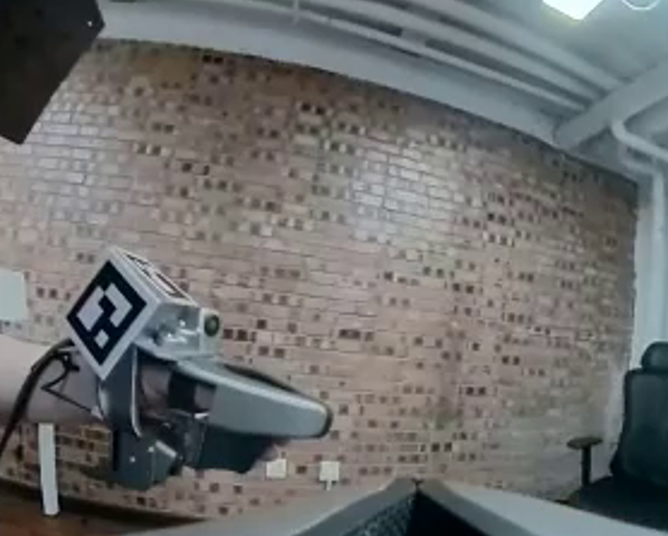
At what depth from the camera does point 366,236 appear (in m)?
1.740

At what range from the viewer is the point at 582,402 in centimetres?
176.7

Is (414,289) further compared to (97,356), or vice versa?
(414,289)

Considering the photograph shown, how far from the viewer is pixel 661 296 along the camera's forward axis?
58.39 inches

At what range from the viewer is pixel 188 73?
173.3 cm

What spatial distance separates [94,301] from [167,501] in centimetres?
176.5

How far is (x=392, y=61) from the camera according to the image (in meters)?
1.836

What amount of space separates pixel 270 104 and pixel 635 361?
2696mm

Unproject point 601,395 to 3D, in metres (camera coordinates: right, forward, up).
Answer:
(1.666, 1.785, -0.813)

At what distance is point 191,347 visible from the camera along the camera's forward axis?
0.839ft

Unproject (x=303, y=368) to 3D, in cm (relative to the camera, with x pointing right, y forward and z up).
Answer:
(-14.7, 164.2, -45.8)

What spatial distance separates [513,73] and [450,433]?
1981mm

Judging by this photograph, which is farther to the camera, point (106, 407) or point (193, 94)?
point (193, 94)

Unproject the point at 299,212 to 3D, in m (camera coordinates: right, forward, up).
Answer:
(-0.165, 1.717, 0.257)

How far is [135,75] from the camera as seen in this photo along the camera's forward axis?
170.3 centimetres

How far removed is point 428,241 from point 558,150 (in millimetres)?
1121

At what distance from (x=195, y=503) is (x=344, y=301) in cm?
118.8

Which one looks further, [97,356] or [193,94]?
[193,94]

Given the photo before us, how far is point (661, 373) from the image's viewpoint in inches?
48.03

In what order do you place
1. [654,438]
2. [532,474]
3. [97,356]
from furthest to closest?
[532,474] → [654,438] → [97,356]

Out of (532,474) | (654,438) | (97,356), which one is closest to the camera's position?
(97,356)

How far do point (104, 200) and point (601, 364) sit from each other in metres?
2.891

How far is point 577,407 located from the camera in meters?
1.759
